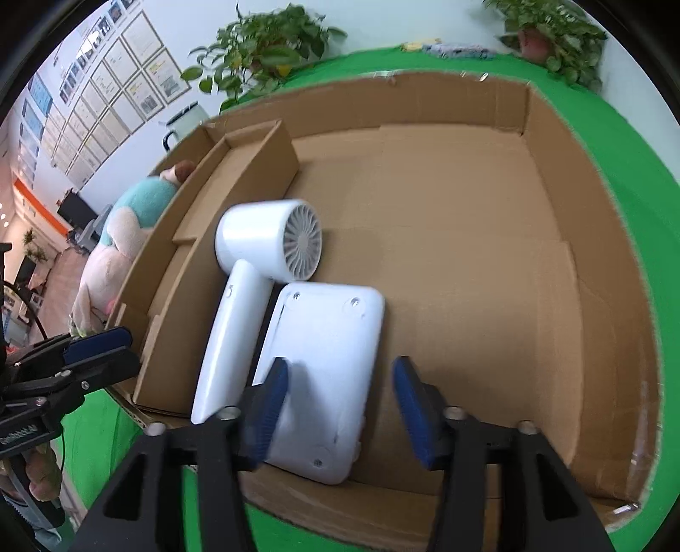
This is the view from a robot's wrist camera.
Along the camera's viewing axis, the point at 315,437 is 12.0cm out.
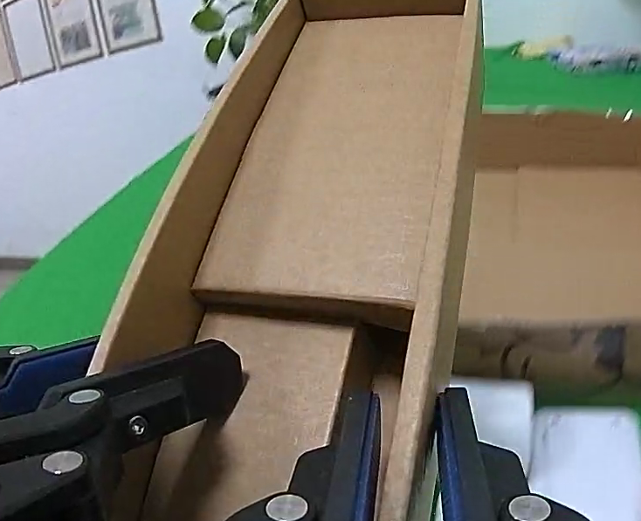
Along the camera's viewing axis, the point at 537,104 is 89.2cm out.
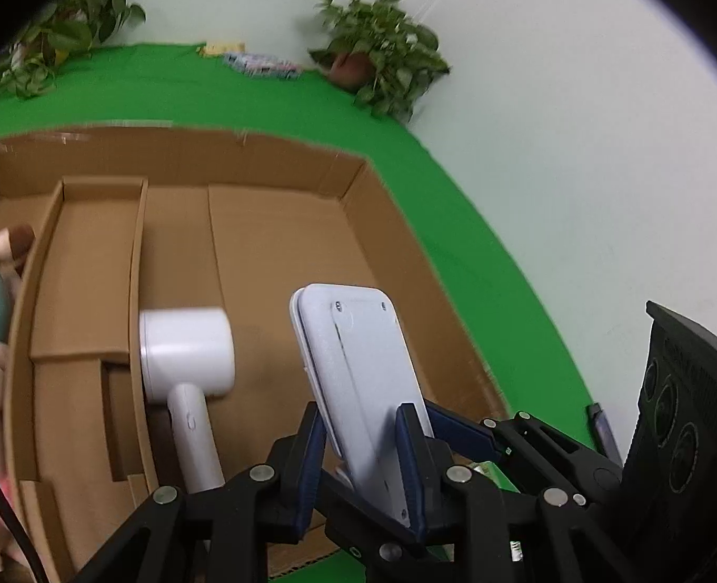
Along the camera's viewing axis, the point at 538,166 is 59.1cm out.
